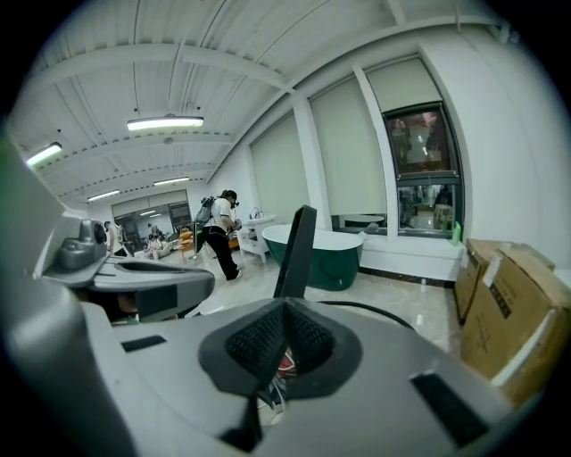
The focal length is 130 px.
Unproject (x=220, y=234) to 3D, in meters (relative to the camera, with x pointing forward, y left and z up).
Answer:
(1.726, 0.896, -0.060)

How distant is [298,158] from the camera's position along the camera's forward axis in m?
1.925

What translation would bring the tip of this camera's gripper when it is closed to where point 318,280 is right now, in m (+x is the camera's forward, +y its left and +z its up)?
(1.260, -0.342, -0.489)

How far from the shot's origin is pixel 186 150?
267.2 centimetres

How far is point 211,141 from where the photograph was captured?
2.394 meters

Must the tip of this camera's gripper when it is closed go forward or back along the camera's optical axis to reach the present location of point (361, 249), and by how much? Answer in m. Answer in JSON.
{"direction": "forward", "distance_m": 1.129}

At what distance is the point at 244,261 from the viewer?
8.491 ft

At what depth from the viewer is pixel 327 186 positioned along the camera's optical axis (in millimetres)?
1788

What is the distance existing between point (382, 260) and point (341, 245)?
0.505m

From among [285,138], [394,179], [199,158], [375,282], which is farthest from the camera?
[199,158]

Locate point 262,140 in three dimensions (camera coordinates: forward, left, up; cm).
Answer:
(240.4, 48.2, 180.1)

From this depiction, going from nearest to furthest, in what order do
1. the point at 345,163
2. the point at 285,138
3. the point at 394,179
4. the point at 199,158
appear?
the point at 394,179, the point at 345,163, the point at 285,138, the point at 199,158

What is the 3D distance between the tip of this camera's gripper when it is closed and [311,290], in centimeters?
147.2

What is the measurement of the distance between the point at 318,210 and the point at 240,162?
7.643 ft

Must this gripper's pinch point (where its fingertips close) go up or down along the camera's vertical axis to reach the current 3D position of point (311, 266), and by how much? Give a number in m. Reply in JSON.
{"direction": "down", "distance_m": 0.317}

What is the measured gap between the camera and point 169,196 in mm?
4374

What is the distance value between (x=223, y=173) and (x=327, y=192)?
3.430 meters

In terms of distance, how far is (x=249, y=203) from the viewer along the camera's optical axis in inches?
119.25

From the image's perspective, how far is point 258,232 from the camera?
227.7cm

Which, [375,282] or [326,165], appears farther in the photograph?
[326,165]

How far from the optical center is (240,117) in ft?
6.795

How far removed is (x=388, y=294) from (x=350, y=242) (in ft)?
2.234

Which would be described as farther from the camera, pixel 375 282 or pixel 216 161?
pixel 216 161

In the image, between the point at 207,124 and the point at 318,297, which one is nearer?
the point at 318,297

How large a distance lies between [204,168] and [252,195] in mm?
2474

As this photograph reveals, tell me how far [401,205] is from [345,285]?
1.104 m

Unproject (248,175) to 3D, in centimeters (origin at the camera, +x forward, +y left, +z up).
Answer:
(279.1, 84.2, 120.2)
